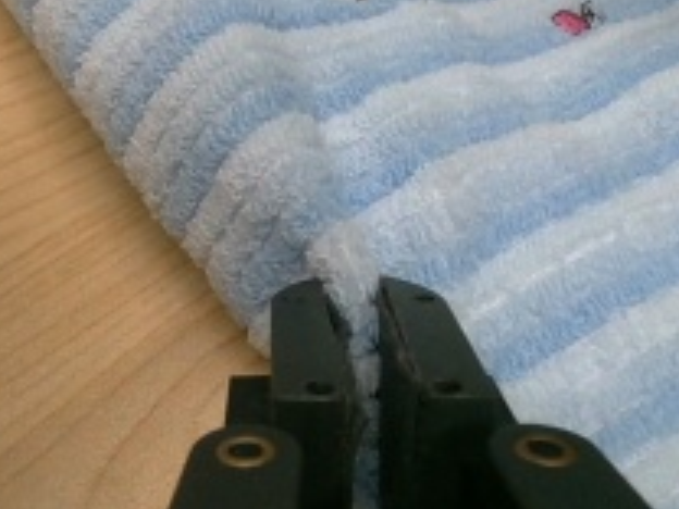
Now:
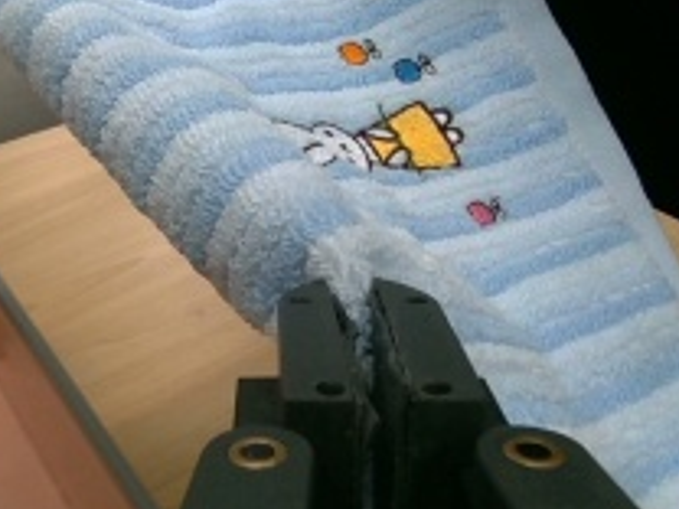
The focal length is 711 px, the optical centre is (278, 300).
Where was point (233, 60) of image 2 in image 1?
out of view
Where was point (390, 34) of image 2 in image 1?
out of view
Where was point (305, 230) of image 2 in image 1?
moved
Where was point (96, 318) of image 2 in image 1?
out of view
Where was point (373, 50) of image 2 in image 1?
out of view
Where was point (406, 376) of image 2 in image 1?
on the gripper
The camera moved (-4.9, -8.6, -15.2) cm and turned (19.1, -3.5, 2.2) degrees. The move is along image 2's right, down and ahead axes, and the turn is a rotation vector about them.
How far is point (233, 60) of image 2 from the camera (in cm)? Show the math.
In image 1: out of view, so can't triangulate
Depth ≈ 18.8 cm
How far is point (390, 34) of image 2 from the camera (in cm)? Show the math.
In image 1: out of view, so can't triangulate
Depth ≈ 20.2 cm
